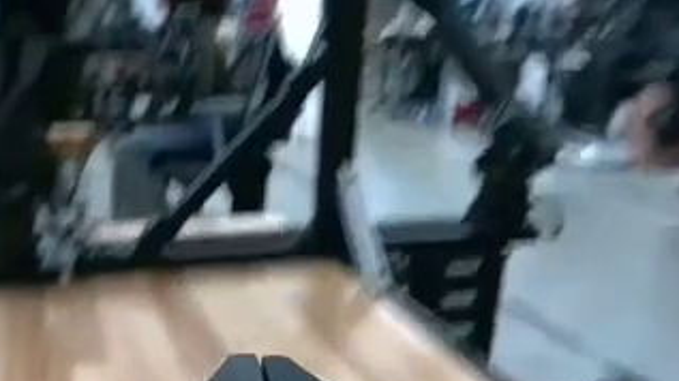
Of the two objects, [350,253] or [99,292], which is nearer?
[99,292]

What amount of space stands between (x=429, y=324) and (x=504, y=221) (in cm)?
29.2

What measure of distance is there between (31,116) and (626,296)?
3.39m

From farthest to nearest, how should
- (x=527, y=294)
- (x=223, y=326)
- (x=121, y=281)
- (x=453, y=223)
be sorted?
1. (x=527, y=294)
2. (x=453, y=223)
3. (x=121, y=281)
4. (x=223, y=326)

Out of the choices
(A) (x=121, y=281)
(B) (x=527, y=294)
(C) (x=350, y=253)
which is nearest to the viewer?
(A) (x=121, y=281)

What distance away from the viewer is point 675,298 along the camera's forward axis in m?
3.51

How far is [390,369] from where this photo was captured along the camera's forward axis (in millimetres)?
591

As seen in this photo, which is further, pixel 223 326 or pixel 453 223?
pixel 453 223

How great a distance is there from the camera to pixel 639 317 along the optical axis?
10.618 feet

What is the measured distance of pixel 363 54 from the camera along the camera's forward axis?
2.625 ft

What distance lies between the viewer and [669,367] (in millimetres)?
2785

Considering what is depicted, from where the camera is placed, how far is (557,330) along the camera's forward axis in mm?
3021

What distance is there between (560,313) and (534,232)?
2401mm

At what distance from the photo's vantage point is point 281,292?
739 mm

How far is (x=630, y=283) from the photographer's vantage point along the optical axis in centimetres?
366.3

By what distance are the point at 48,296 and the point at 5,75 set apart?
0.818 feet

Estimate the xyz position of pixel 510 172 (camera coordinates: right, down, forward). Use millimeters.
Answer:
(208, -20, 935)

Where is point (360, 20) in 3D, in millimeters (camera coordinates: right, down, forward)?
(18, -181, 787)

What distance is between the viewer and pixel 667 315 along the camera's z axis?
3.29 meters

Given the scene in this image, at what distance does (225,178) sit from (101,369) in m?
0.31

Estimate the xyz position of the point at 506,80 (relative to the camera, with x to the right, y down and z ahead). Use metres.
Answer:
(0.195, -0.130, 0.912)

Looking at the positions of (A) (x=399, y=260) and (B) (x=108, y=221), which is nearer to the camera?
(B) (x=108, y=221)
